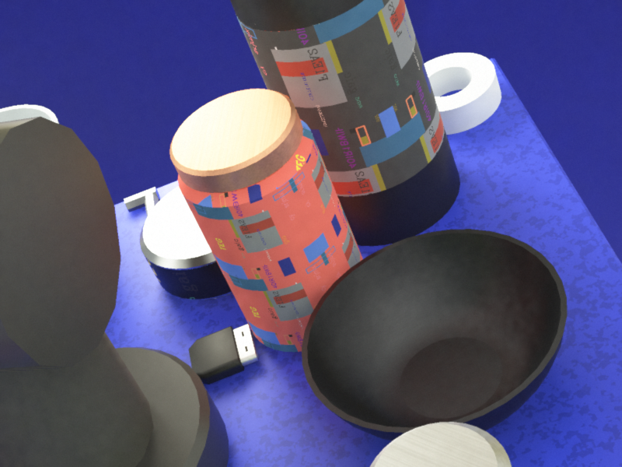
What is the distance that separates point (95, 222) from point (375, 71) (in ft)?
0.596

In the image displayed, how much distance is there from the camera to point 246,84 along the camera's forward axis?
2325mm

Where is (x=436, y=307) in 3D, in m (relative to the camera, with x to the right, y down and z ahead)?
(0.067, 0.040, 0.653)

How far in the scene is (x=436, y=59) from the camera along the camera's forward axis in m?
0.811

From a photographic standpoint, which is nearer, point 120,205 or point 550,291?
point 550,291

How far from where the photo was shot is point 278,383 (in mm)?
665

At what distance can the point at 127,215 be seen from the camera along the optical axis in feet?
2.710

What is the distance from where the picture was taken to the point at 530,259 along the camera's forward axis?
61.4 cm

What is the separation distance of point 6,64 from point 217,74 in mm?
591

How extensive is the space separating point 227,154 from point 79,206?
8.9cm

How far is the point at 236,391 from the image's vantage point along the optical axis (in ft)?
2.200

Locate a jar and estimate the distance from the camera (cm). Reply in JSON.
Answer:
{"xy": [264, 209], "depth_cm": 60.4}

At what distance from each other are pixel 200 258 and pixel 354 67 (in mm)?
151

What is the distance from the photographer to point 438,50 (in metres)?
2.201

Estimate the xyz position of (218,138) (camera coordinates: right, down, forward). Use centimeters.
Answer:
(-4.6, -4.8, 61.2)

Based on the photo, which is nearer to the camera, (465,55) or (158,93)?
(465,55)

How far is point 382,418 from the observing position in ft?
2.000

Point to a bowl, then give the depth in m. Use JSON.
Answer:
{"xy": [436, 332], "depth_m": 0.649}
